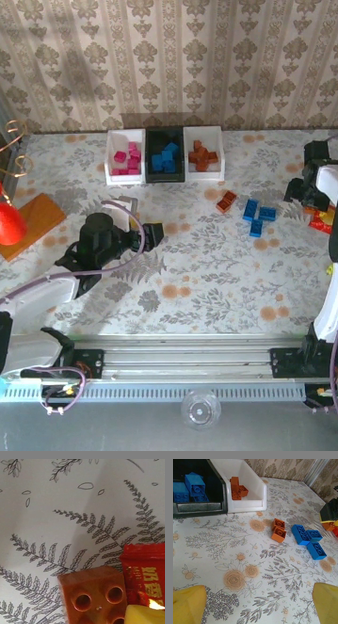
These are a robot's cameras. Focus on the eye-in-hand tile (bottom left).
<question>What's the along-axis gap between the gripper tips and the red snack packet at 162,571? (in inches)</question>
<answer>0.5</answer>
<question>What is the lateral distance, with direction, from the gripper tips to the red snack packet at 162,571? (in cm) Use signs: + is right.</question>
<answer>+5.3</answer>
